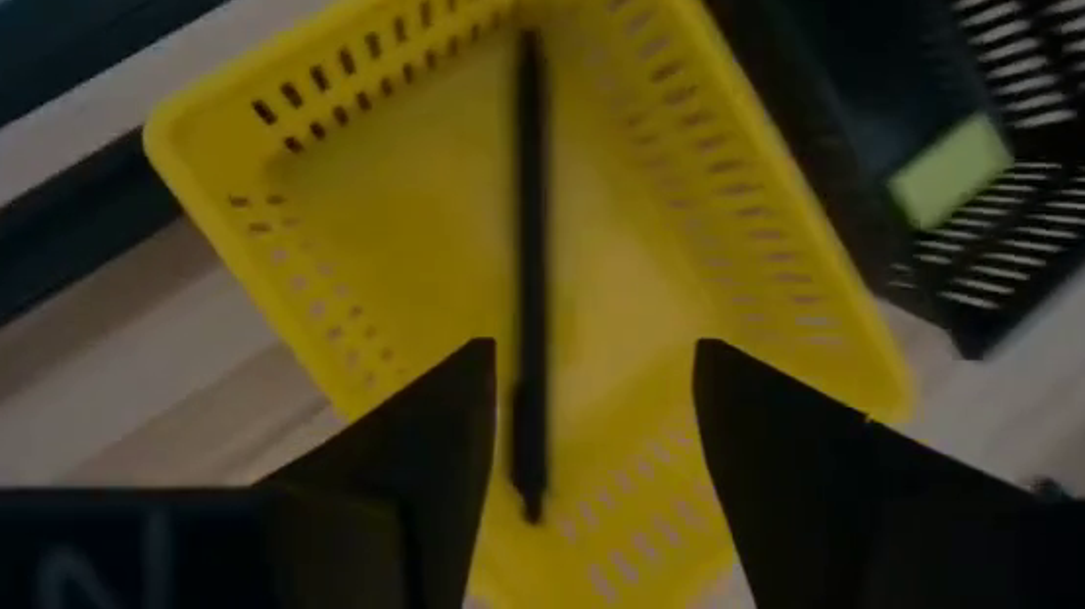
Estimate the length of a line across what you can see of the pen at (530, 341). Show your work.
Actual size ≈ 14.0 cm
Opposite edges: (530, 32), (530, 521)
Size in pixels = 521 − 32 = 489 px
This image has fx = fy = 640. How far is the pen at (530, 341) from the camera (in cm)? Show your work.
Distance from the camera = focal length × actual size / size in pixels = 640 × 14.0 / 489 = 18.3 cm
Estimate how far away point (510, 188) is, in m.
0.184
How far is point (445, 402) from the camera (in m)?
0.079
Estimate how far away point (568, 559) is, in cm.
16.8
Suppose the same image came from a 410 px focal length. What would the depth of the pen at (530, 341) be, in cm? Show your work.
Distance from the camera = focal length × actual size / size in pixels = 410 × 14.0 / 489 = 11.7 cm
